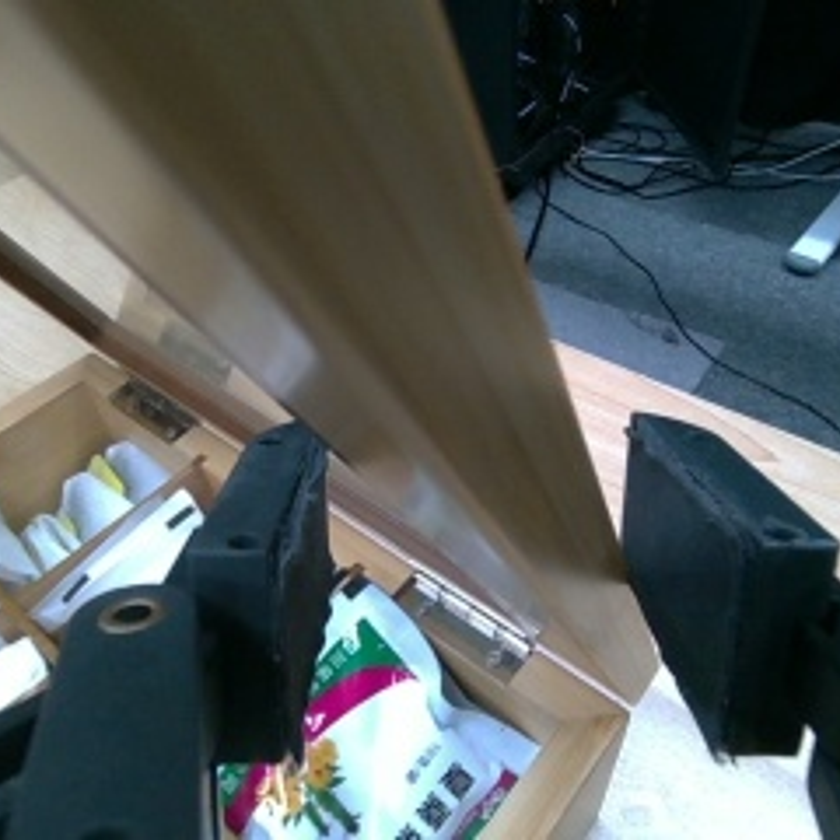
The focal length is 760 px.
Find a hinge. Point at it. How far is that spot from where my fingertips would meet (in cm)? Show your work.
Where the fingertips would meet: pixel (475, 464), depth ≈ 11.2 cm
Hinge: pixel (439, 607), depth ≈ 20.4 cm
Ahead = object depth − fingertip depth = 20.4 − 11.2 = 9.2 cm
Right of the fingertips ≈ -0.2 cm
Down from the fingertips ≈ 4.4 cm
Distance = √(ahead² + right² + down²) = √(9.2² + (-0.2)² + 4.4²) = 10.2 cm
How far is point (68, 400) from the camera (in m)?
0.278
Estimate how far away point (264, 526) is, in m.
0.075
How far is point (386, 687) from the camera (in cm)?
20.1
